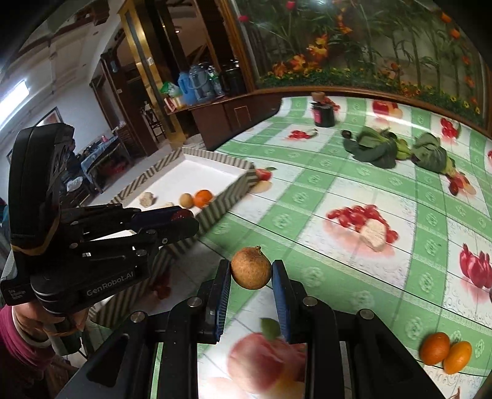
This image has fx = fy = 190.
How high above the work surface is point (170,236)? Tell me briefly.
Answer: Point (170,236) is 8.0 cm above the work surface.
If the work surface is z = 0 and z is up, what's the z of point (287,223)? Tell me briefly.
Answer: Measured up from the work surface, point (287,223) is at 0.0 cm.
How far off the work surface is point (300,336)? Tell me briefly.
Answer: Relative to the work surface, the height of point (300,336) is 9.9 cm.
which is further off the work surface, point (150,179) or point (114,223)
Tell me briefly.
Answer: The one that's higher is point (114,223).
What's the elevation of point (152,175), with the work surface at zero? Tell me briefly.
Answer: Measured up from the work surface, point (152,175) is at 3.2 cm.
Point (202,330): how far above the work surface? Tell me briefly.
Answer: Point (202,330) is 10.8 cm above the work surface.
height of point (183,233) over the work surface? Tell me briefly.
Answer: Relative to the work surface, the height of point (183,233) is 7.1 cm.
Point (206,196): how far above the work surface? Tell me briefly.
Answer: Point (206,196) is 2.2 cm above the work surface.
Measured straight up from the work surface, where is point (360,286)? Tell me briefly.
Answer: Relative to the work surface, the height of point (360,286) is 0.0 cm.
